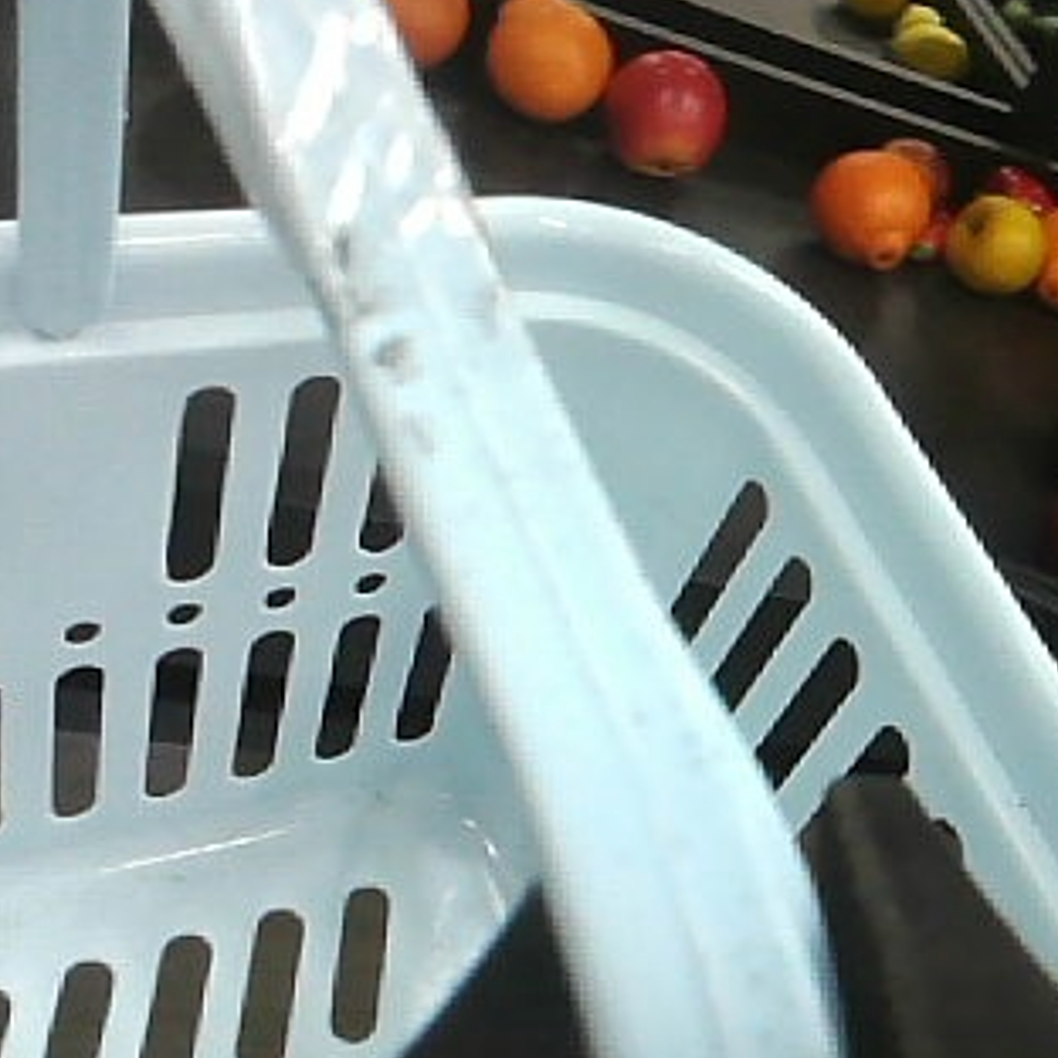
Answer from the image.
1. If a flash went off at the camera, which object would its light reach last, the handle or the orange located at (554, 55)?
the orange
2. If the handle and the orange located at (554, 55) swapped places, would the handle look bigger to the camera afterward?
no
